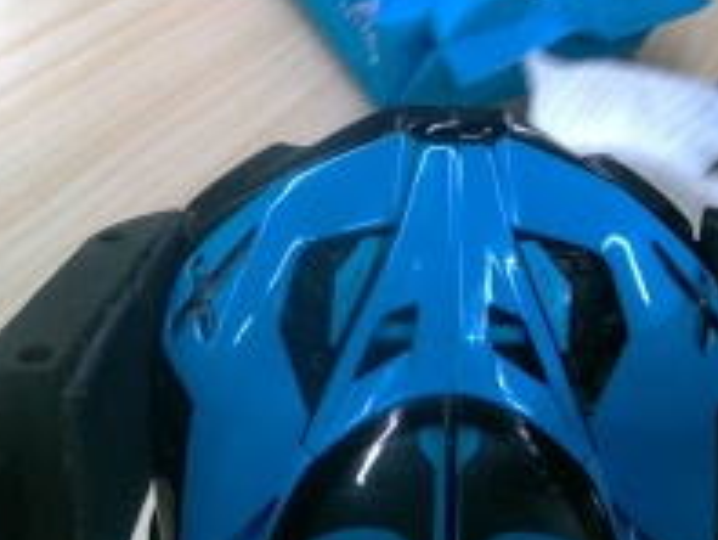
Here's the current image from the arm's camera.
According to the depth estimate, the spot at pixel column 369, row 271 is 7.9 cm from the camera.
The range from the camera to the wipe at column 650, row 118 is 17.1 cm.
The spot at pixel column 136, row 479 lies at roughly 8.2 cm from the camera.
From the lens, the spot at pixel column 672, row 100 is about 17.3 cm away.
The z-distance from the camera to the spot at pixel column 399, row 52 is 23.0 cm.
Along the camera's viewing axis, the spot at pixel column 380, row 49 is 23.1 cm out.
